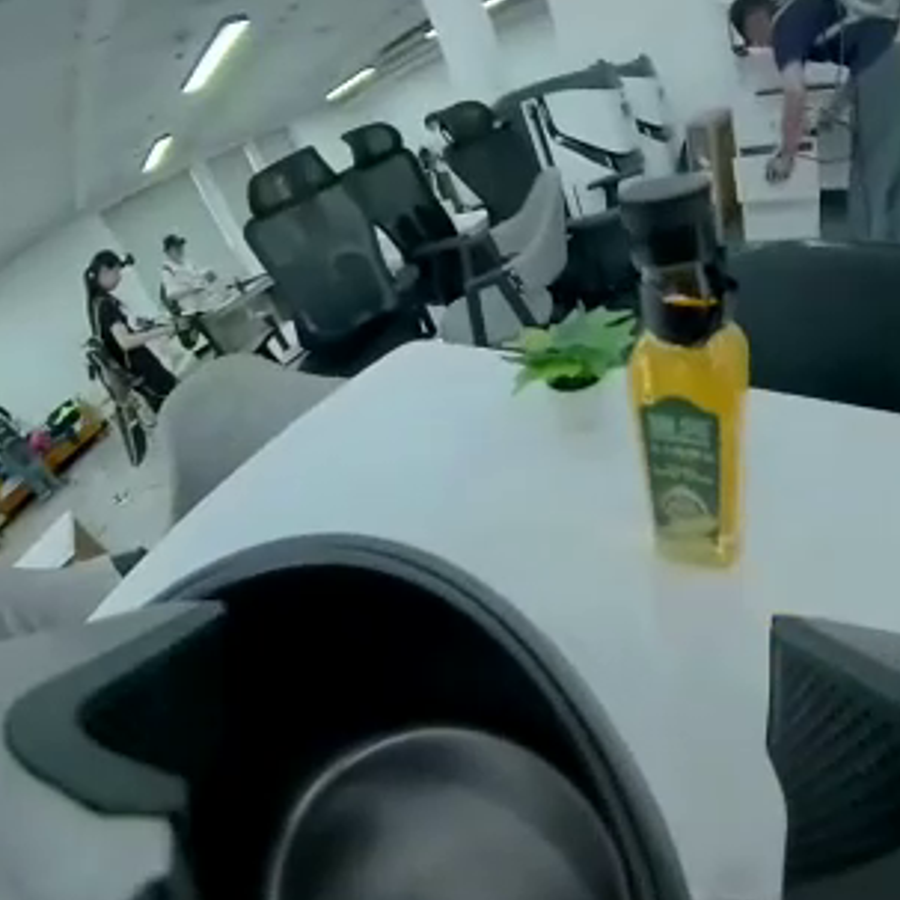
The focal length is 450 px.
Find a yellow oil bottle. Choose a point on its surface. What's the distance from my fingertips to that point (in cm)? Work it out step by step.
Where the fingertips would meet: at (470, 614), depth ~ 10.7 cm
Yellow oil bottle: at (690, 372), depth ~ 17.2 cm
Forward = object depth - fingertip depth = 17.2 - 10.7 = 6.5 cm
Right of the fingertips ~ 8.4 cm
Down from the fingertips ~ -6.6 cm
Straight-line distance = sqrt(forward**2 + right**2 + down**2) = sqrt(6.5**2 + 8.4**2 + (-6.6)**2) = 12.5 cm
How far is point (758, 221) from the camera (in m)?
2.15
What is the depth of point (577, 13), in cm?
232.5
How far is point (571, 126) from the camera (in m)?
1.75
